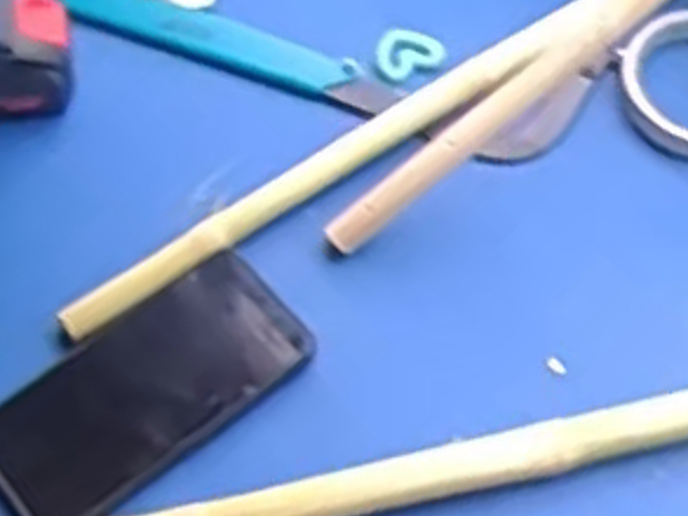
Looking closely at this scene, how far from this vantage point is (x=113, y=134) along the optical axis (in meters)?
0.776

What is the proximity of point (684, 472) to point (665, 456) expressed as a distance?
11mm

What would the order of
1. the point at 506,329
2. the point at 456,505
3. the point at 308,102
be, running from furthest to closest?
the point at 308,102 → the point at 506,329 → the point at 456,505

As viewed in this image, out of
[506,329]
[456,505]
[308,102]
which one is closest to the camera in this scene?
[456,505]

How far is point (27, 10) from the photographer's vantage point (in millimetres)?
749

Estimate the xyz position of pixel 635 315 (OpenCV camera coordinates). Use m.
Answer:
(0.149, 0.029, 0.719)

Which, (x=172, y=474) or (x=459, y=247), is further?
(x=459, y=247)

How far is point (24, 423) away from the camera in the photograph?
667 mm

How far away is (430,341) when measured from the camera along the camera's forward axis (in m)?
0.718

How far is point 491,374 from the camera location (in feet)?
2.323

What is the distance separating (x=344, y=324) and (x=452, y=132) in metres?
0.114

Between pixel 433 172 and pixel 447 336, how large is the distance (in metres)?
0.085

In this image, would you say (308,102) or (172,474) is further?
(308,102)

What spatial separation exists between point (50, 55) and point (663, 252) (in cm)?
34.3

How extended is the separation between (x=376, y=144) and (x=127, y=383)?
0.188m

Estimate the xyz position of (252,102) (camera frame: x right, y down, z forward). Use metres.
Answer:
(-0.052, -0.089, 0.795)

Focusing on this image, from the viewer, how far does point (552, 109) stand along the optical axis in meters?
0.771

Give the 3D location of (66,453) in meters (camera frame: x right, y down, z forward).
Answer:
(-0.133, 0.094, 0.660)

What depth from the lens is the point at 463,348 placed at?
2.345 feet

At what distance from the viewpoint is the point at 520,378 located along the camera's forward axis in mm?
706

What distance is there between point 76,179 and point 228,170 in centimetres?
9.0

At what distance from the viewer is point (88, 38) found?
0.775 m
